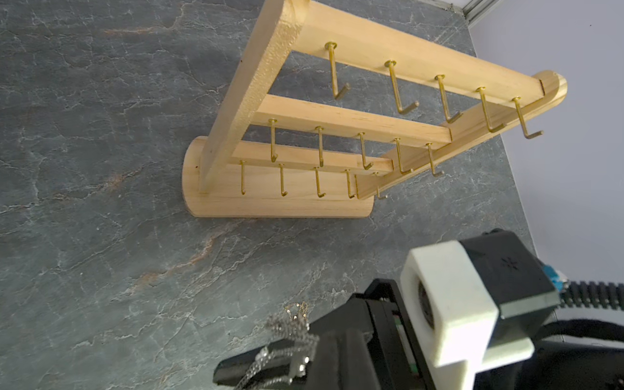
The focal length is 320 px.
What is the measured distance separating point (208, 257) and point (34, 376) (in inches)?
6.18

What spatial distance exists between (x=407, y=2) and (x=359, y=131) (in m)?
0.518

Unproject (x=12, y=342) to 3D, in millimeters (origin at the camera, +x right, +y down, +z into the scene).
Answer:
(-245, 112, 295)

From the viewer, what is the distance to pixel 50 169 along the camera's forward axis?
0.330m

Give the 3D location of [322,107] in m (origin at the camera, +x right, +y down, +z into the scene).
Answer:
(0.009, -0.066, 0.255)

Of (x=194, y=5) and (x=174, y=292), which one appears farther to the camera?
(x=194, y=5)

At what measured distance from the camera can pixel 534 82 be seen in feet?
0.771

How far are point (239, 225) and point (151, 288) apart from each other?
0.341 feet

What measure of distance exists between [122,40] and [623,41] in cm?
79.0

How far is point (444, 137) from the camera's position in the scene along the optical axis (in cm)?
30.9

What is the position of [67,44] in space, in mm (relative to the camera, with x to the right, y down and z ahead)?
(-265, -154, 359)

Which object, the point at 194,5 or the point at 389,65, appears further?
the point at 194,5

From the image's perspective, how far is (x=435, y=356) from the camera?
0.117 meters

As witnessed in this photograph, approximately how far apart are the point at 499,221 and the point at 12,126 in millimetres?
700

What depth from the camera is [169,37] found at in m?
0.408

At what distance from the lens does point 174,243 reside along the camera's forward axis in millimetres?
360

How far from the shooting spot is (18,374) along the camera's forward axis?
0.959 ft

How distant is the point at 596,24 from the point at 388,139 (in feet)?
1.924

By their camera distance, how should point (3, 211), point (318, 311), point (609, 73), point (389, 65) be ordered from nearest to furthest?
1. point (389, 65)
2. point (3, 211)
3. point (318, 311)
4. point (609, 73)

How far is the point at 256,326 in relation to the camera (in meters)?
0.376

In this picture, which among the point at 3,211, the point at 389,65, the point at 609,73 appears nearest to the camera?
the point at 389,65

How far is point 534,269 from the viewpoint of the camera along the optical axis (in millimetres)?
115

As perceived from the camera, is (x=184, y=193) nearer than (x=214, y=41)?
Yes
